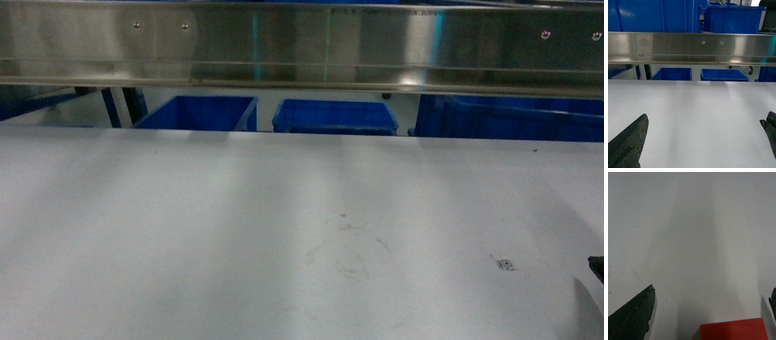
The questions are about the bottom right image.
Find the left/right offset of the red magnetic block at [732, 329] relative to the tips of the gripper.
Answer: right: 10mm
